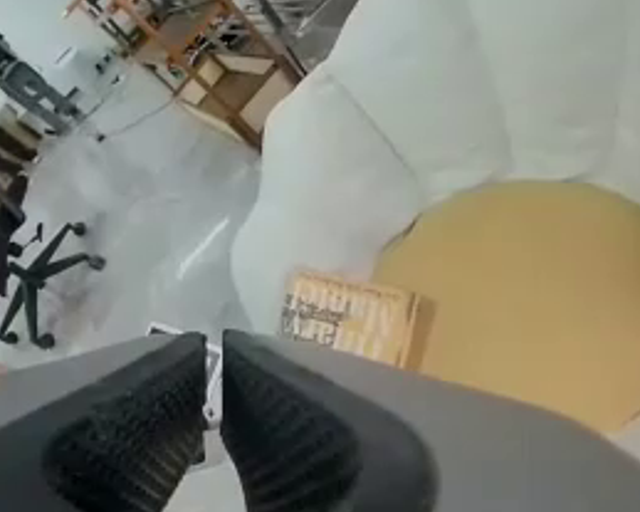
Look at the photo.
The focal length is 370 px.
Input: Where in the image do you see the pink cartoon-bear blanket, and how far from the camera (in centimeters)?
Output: No pink cartoon-bear blanket in view.
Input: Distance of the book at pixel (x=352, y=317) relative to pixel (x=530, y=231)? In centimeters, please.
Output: 26 centimetres.
